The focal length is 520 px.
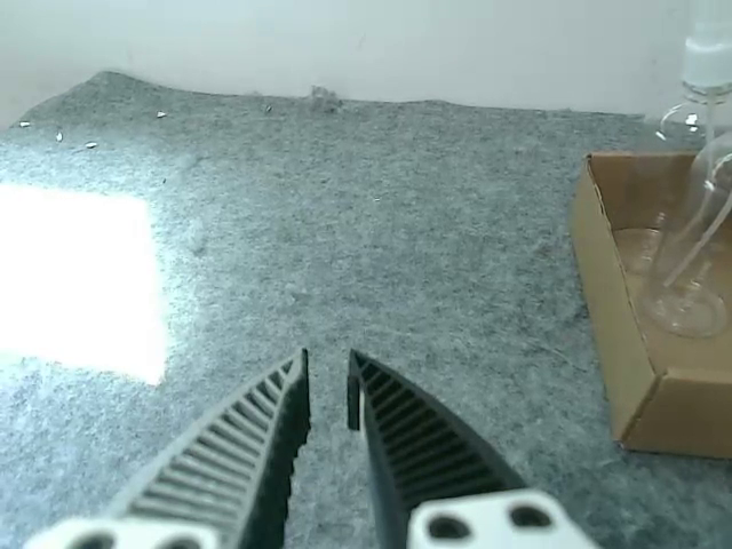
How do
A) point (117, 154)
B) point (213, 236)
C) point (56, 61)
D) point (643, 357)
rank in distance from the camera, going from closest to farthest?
point (643, 357)
point (213, 236)
point (117, 154)
point (56, 61)

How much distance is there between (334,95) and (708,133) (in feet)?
1.06

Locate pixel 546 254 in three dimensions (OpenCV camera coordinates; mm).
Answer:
(109, -13, 310)

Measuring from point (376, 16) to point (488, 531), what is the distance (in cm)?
43.5

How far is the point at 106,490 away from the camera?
0.23 meters

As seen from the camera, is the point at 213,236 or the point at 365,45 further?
the point at 365,45

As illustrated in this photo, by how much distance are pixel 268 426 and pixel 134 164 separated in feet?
1.29

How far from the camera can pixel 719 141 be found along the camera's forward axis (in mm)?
210

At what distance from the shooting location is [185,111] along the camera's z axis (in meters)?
0.49

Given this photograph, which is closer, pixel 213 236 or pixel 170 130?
pixel 213 236

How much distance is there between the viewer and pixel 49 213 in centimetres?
38.7

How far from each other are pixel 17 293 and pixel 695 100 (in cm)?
38.7

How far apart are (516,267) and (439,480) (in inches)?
9.12

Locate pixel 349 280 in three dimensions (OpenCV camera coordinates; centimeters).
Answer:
(-0.9, 0.3, 30.8)

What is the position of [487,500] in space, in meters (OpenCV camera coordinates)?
(0.019, 0.035, 0.080)

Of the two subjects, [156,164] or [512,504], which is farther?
[156,164]

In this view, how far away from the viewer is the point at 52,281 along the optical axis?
1.084 feet

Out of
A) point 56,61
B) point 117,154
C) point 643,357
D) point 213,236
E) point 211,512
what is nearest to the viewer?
point 211,512

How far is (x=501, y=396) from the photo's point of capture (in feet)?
0.80

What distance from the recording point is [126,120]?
0.48m

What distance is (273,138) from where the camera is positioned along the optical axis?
441 mm

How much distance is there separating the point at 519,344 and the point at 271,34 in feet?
1.18

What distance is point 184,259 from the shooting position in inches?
13.23
